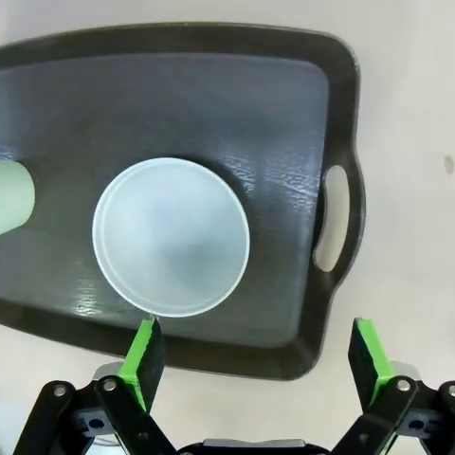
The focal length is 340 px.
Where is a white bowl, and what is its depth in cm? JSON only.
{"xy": [171, 248], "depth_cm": 27.6}
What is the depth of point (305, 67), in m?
0.255
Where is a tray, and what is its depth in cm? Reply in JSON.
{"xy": [230, 105], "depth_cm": 26.4}
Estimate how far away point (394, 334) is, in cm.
30.2
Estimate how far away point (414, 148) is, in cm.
26.6
